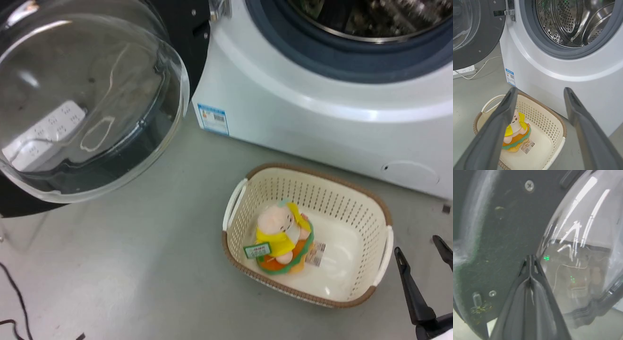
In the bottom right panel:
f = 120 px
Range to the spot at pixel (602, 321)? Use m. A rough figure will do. 0.55m.
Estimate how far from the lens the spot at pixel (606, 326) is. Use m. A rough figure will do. 0.53m.
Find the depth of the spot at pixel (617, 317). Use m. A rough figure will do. 0.55m.
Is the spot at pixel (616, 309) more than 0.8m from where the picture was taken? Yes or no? No.
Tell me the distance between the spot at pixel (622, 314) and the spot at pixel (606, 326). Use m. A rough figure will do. 0.11m.
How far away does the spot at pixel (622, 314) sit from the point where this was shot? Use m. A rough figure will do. 0.56m.
